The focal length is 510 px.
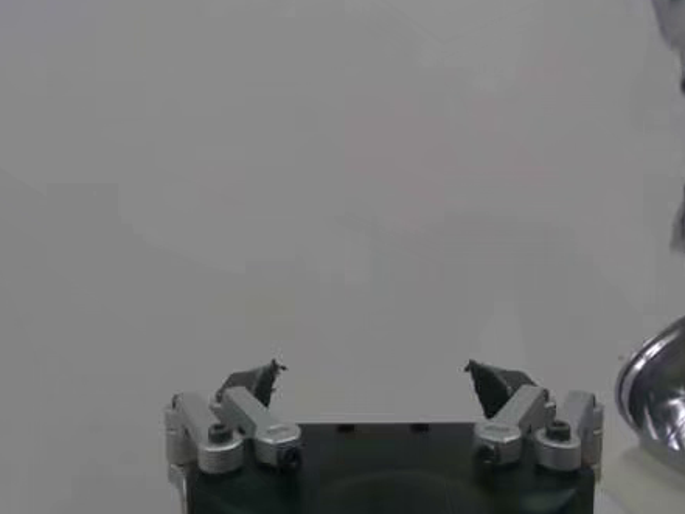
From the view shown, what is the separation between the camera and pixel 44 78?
1.804 feet

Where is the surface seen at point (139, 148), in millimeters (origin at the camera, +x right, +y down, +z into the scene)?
(-224, -120, 562)

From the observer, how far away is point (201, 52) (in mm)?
560

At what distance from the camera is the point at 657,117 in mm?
621

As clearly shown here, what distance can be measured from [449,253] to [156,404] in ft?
1.259

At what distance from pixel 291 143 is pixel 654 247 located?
0.468 meters

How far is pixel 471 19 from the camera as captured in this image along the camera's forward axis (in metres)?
0.586

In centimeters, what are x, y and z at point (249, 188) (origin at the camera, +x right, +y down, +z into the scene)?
(-10.5, -7.7, 57.5)

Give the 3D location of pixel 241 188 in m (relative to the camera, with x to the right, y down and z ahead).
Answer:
(-0.113, -0.077, 0.574)

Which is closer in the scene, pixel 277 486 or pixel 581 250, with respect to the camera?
pixel 277 486

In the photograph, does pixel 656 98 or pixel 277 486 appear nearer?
pixel 277 486

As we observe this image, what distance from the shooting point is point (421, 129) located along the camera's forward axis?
0.591 metres

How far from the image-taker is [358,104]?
580 mm

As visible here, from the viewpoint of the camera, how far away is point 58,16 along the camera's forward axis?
547mm

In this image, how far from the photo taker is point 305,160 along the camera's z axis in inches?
22.75

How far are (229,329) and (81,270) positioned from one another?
0.575ft

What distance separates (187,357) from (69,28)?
382mm

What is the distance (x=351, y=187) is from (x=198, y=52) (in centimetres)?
22.4

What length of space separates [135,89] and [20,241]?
21.0 centimetres

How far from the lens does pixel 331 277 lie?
0.591 metres
